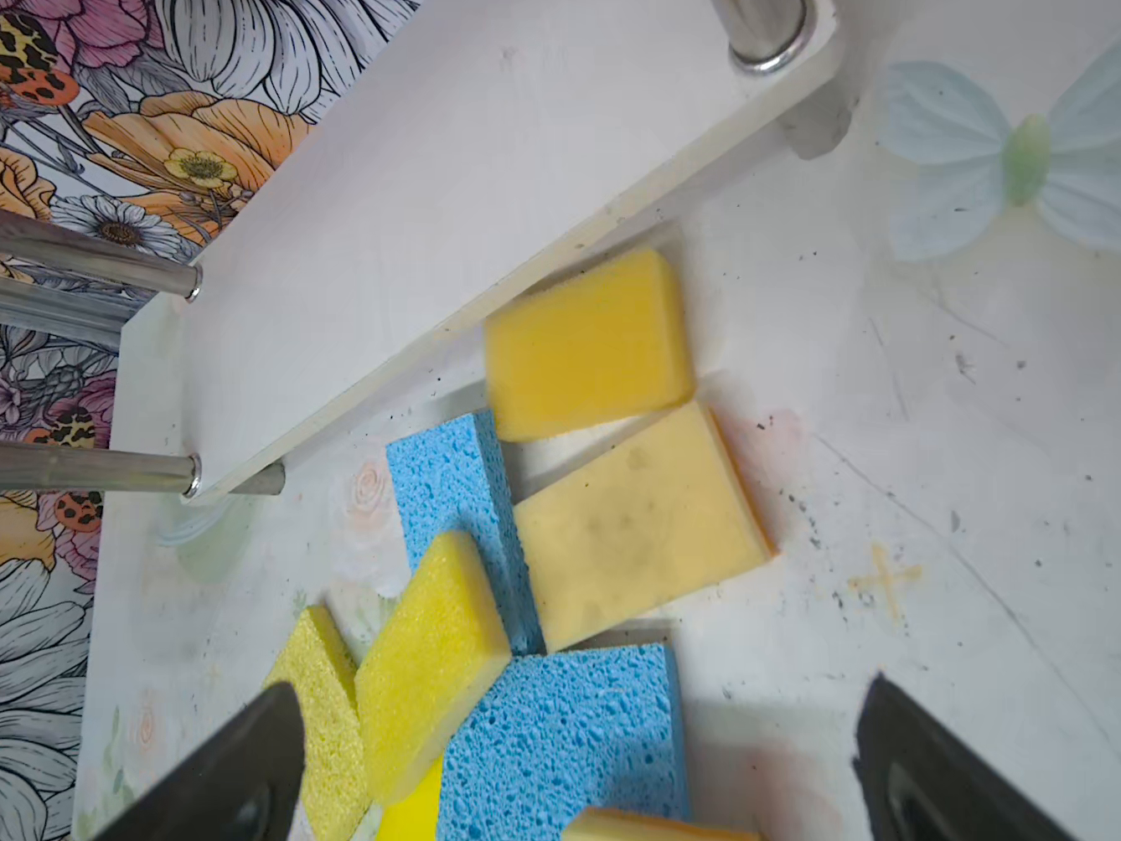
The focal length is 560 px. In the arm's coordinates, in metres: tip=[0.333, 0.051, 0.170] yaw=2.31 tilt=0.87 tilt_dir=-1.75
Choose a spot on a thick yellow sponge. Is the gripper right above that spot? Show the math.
Thick yellow sponge: pixel (586, 352)
Going straight down, the gripper lands at: (824, 589)
Error right in the image ≈ -0.101 m
Error up in the image ≈ 0.102 m
Image right, in the arm's axes = (cos(yaw), sin(yaw)) = (cos(2.31), sin(2.31)) = (-0.674, 0.739)
Image up, in the arm's axes = (-sin(yaw), cos(yaw)) = (-0.739, -0.674)
Move = error right × image right + error up × image up = -0.101 × (-0.674, 0.739) + 0.102 × (-0.739, -0.674) = (-0.007, -0.143) m
Target = tip + move = (0.333, 0.051) + (-0.007, -0.143) = (0.326, -0.092) m
Length of the move = √((-0.007)² + (-0.143)²) = 0.143 m
Lined up (within 0.02 m)? 0.143 ≥ 0.02, so no
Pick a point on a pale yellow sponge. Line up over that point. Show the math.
Pale yellow sponge: pixel (636, 530)
Going straight down, the gripper lands at: (824, 589)
Error right in the image ≈ -0.075 m
Error up in the image ≈ 0.020 m
Image right, in the arm's axes = (cos(yaw), sin(yaw)) = (cos(2.31), sin(2.31)) = (-0.674, 0.739)
Image up, in the arm's axes = (-sin(yaw), cos(yaw)) = (-0.739, -0.674)
Move = error right × image right + error up × image up = -0.075 × (-0.674, 0.739) + 0.020 × (-0.739, -0.674) = (0.036, -0.069) m
Target = tip + move = (0.333, 0.051) + (0.036, -0.069) = (0.369, -0.018) m
Length of the move = √(0.036² + (-0.069)²) = 0.078 m
Lined up before the move (within 0.02 m)? 0.078 ≥ 0.02, so no
